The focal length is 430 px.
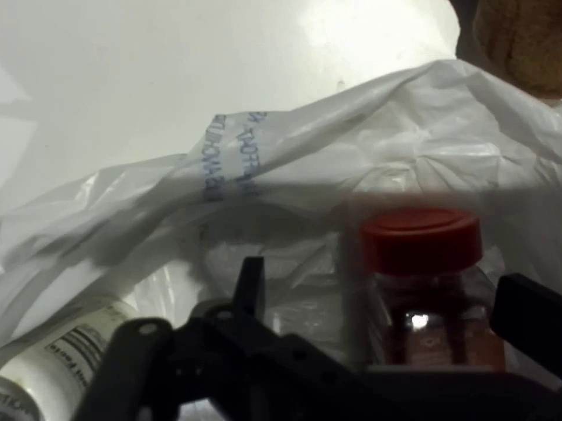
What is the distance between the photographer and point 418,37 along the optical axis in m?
0.17

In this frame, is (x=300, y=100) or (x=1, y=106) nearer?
(x=300, y=100)

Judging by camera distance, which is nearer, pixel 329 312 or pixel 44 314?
pixel 44 314

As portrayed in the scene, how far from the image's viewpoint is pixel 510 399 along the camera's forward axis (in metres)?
0.09

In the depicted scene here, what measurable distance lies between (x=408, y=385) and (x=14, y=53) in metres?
0.21

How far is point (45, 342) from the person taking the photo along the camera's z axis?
16.3cm

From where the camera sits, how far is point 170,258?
0.20 m

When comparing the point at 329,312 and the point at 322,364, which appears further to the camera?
the point at 329,312

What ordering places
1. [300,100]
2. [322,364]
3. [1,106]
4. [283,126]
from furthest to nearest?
[1,106]
[300,100]
[283,126]
[322,364]

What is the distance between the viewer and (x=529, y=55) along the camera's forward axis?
128 millimetres

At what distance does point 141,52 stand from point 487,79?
139mm

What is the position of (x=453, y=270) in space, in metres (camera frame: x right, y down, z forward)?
(0.058, 0.020, 0.141)

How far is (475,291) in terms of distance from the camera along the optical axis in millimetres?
145

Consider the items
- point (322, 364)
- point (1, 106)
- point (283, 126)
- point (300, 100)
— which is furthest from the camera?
point (1, 106)

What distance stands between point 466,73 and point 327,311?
112 millimetres

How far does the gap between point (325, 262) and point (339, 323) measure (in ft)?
0.09

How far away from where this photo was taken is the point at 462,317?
0.467ft

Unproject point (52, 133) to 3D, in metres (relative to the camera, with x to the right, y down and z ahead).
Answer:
(-0.104, -0.035, 0.201)

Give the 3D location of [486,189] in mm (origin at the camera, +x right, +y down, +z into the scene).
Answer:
(79, -8, 161)

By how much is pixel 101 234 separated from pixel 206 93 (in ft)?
0.24

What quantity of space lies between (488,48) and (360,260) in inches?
3.68

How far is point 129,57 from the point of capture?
18.9 cm

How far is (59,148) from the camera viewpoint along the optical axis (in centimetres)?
20.2
